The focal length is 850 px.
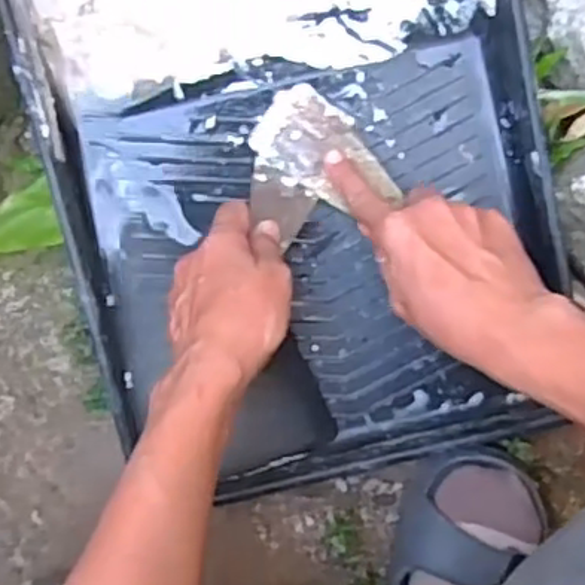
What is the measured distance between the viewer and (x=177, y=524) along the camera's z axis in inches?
13.56

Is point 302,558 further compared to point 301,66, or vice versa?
point 302,558

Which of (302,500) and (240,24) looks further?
(302,500)

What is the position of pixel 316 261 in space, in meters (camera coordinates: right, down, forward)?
(0.015, -0.020, 0.531)

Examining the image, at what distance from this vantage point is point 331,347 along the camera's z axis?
53.5 centimetres

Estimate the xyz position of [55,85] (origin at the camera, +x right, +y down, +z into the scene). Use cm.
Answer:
(-13.7, -12.0, 49.0)

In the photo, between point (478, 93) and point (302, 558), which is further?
point (302, 558)

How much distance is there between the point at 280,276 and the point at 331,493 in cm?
19.5

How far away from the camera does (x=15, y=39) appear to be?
0.45 m

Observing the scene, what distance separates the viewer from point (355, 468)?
0.53 metres

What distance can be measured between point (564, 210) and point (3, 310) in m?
0.35

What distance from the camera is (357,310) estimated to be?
53.3 centimetres

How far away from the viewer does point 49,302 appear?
541mm

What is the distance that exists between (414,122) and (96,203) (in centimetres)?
19.9

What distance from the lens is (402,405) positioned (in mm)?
542

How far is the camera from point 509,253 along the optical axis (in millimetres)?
431

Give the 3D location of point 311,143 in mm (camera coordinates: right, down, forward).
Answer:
(12, -89, 505)

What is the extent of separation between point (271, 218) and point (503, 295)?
0.15 m

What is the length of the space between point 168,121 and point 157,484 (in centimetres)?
24.5

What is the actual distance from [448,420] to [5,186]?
1.041ft

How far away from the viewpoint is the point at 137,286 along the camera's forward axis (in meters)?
0.52
